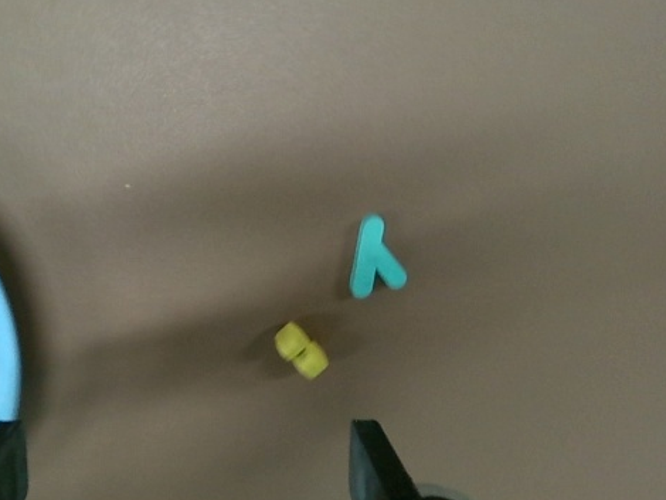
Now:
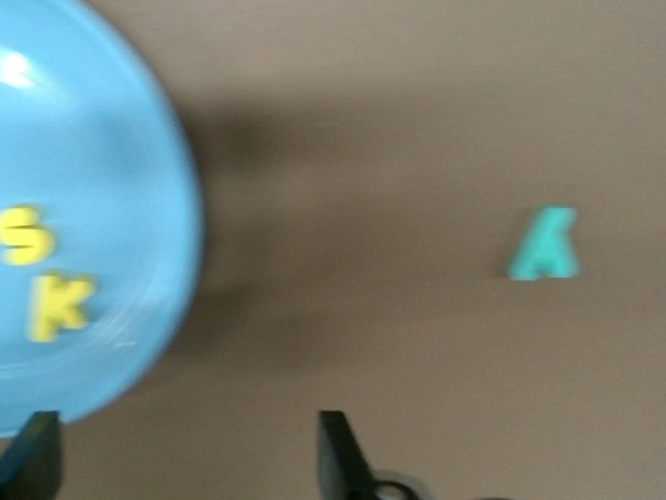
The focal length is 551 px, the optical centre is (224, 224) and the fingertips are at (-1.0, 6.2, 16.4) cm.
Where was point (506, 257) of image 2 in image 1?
[350, 275]
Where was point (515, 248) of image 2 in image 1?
[354, 265]
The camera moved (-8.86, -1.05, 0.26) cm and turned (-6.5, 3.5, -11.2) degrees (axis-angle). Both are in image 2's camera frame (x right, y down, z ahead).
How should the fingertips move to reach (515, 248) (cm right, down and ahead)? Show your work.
Same point in image 1: (354, 265)
Lens distortion: small
With the camera's turn undone = (354, 265) rotated by (6.5, -3.5, 11.2) degrees = (314, 223)
Parallax in x = 314 − 515 = -201 px
Pixels from centre = 314 − 224 = 90 px
Depth = (focal length × move right − pixels from centre × move ahead) / parallax = (551 × (-8.86) − 90 × 0.26) / (-201) = (-4881.86 − 23.4) / (-201) = -4905.26 / (-201) = 24.4 cm
Right of the camera = (x − centre x) × depth / focal length = (515 − 224) × 24.4 / 551 = 12.9 cm
Down from the camera = (y − centre y) × depth / focal length = (248 − 224) × 24.4 / 551 = 1.1 cm
From the fingertips = (right, down, depth) − fingertips = (12.9, 1.1, 24.4) − (-1.0, 6.2, 16.4) = (13.9, -5.1, 8.0) cm
If I closed now, would that point be between the fingertips? no
